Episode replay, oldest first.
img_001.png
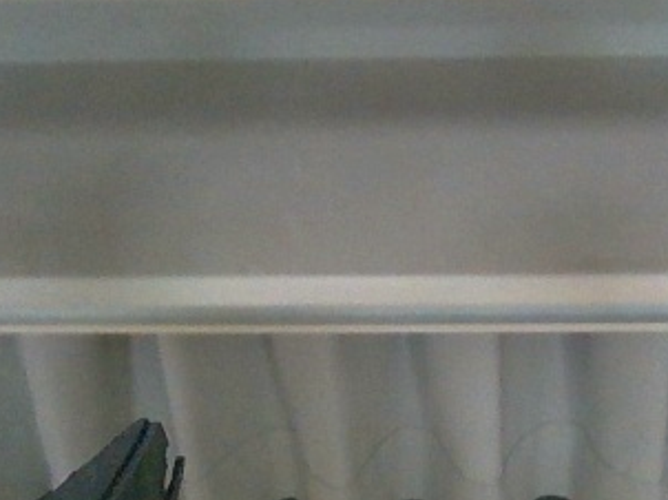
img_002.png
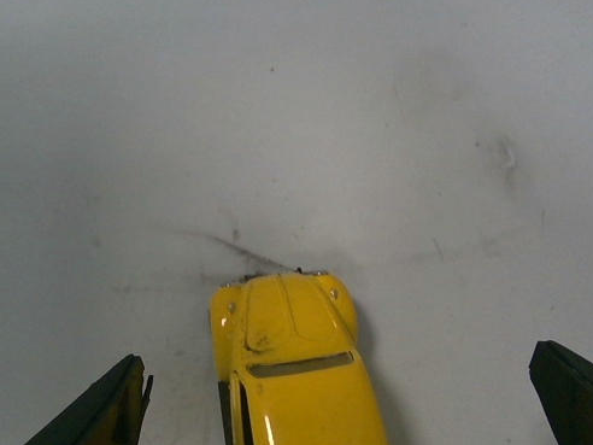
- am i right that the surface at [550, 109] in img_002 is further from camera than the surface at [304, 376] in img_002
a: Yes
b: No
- a
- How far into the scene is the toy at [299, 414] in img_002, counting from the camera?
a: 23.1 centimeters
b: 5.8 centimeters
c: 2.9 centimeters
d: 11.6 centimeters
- d
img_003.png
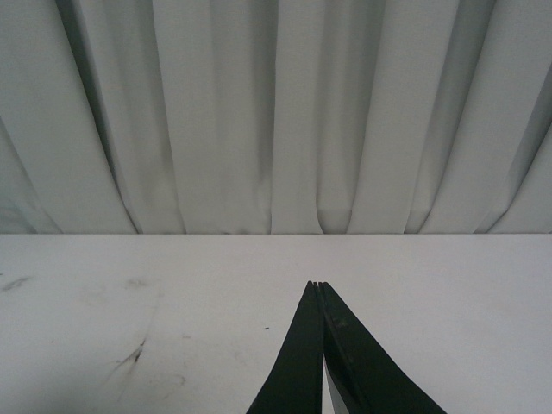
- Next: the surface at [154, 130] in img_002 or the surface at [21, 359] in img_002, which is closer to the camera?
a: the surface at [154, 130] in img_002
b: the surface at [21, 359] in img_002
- b
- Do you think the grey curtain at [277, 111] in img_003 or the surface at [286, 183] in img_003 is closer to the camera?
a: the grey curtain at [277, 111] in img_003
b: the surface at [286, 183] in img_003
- a
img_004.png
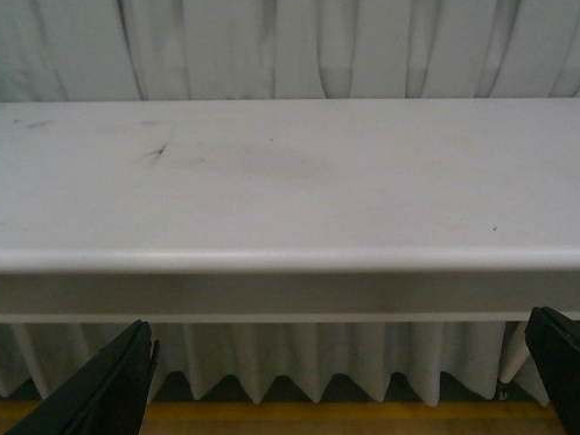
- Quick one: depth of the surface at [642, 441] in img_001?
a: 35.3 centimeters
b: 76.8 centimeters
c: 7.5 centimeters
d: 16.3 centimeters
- b
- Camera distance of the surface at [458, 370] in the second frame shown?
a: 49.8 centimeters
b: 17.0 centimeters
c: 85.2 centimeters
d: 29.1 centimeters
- b
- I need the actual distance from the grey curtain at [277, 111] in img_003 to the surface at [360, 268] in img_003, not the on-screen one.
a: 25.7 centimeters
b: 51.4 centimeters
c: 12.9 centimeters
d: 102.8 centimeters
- a
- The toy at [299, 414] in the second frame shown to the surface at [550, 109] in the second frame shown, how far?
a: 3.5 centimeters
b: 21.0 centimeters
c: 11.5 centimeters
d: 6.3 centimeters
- b
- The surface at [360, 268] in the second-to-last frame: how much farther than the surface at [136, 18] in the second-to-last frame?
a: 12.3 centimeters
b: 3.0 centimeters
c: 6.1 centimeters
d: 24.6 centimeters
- a
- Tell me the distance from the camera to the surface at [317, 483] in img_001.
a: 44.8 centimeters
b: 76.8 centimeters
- b
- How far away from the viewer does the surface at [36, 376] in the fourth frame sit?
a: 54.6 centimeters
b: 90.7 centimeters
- b
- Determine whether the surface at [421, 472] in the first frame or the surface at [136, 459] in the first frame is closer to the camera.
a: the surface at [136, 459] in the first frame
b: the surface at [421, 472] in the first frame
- a
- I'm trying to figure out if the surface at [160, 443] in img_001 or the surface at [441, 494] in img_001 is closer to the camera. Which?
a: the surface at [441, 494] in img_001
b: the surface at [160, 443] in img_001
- b
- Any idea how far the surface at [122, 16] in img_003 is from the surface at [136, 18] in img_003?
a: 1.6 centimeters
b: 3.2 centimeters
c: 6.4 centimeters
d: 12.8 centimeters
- a
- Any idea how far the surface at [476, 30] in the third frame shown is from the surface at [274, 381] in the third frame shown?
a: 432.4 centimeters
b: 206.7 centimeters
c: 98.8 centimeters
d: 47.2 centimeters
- d
